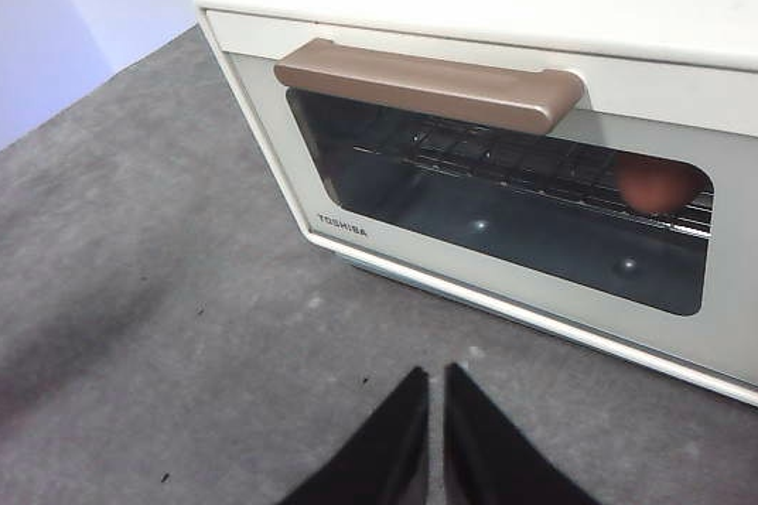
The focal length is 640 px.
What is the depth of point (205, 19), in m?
0.329
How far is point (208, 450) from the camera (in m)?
0.367
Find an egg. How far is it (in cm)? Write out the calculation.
Position in the image: (655, 184)
Edge pixels: (617, 179), (698, 193)
Apparent size = √((698 − 617)² + (193 − 179)²) = 82 px
Physical size ≈ 3.2 cm
Depth = focal length × physical size ÷ apparent size = 640 × 3.2 ÷ 82 = 25.0 cm
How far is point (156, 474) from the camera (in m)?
0.363
